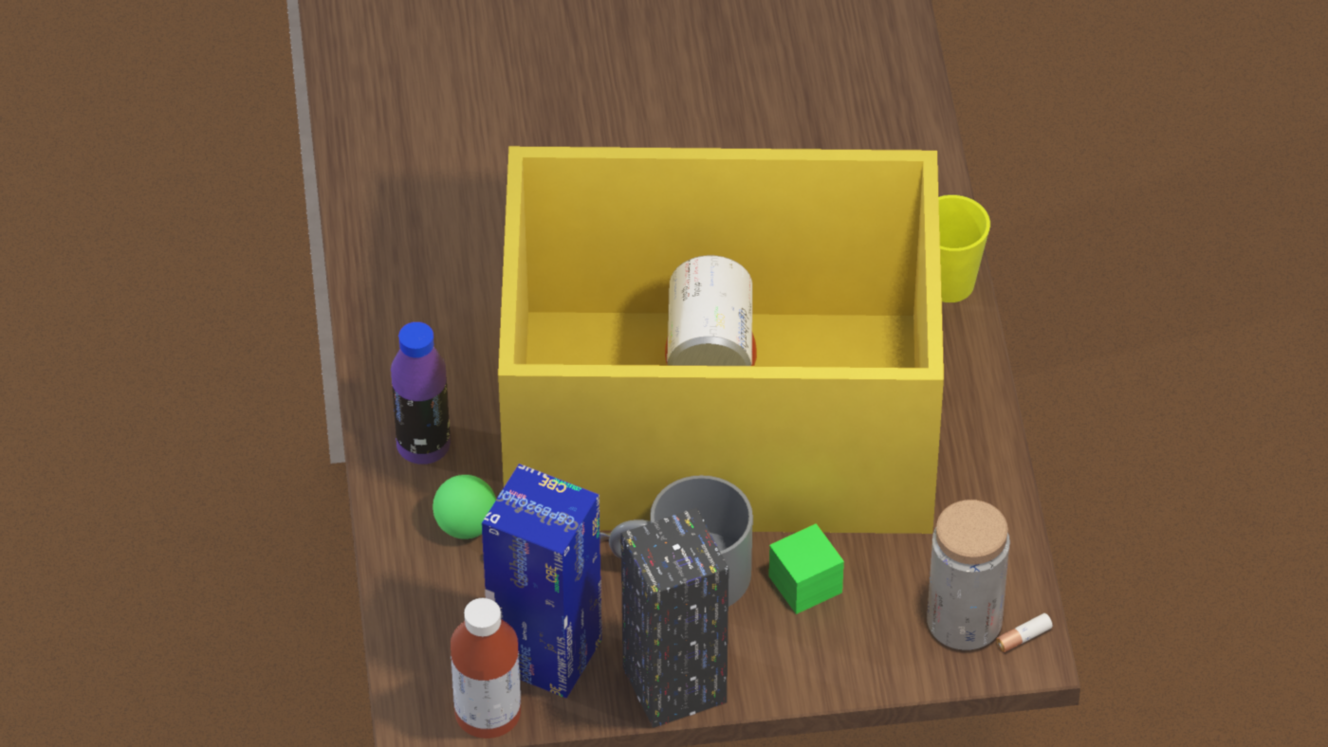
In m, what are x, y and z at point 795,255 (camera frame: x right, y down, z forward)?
(0.119, -0.107, 4.281)

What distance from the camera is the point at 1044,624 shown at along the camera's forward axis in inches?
162.09

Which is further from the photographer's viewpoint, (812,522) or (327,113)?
(327,113)

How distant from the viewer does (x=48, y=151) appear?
5688 mm

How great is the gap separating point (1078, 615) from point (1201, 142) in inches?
28.59

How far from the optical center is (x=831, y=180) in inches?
165.32

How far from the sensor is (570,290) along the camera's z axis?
4.325 meters

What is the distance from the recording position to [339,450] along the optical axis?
5.375m

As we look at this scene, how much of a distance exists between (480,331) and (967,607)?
567mm

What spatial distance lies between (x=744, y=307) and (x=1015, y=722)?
1.139 metres

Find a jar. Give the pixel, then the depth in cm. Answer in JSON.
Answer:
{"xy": [968, 574], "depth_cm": 402.2}

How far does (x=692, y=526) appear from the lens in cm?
395.3

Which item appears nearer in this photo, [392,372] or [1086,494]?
[392,372]

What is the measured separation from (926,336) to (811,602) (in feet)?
0.851

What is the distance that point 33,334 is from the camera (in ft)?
18.080

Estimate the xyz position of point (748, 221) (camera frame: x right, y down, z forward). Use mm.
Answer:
(76, -137, 4245)

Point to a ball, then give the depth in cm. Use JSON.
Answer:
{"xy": [463, 505], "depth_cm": 415.0}

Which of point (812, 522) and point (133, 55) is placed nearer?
point (812, 522)

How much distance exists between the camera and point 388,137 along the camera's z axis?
448.8 centimetres
